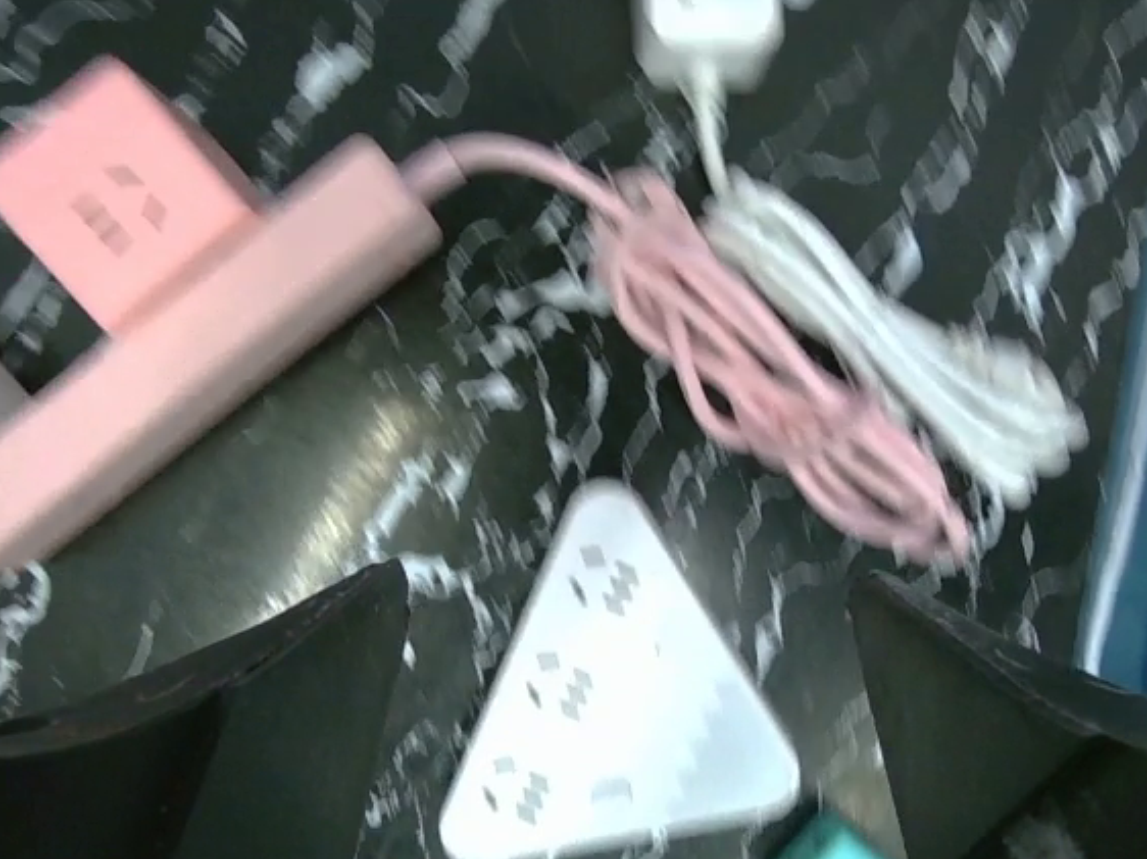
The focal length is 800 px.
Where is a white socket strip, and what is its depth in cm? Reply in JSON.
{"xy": [627, 731], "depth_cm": 28.9}
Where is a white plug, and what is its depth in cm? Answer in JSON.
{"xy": [717, 33], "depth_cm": 29.1}
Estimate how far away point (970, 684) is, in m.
0.10
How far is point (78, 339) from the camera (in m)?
0.30
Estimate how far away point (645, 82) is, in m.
0.32
